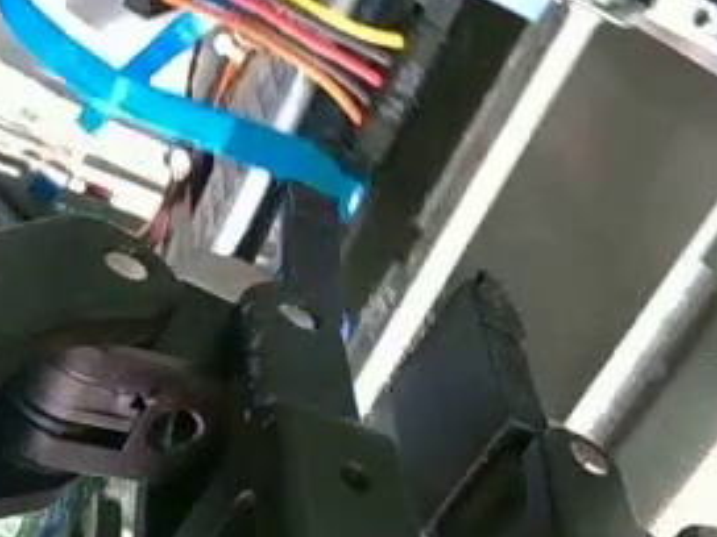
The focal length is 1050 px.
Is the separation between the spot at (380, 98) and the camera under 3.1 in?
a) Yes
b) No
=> b) No
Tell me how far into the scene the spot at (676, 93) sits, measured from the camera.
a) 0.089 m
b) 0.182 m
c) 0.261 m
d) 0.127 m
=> c) 0.261 m
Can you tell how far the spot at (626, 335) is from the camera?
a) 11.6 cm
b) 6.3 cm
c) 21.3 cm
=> c) 21.3 cm
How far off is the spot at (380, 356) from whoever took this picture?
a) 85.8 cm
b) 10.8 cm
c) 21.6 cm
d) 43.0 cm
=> c) 21.6 cm
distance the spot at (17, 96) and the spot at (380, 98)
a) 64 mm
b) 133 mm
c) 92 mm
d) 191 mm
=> d) 191 mm
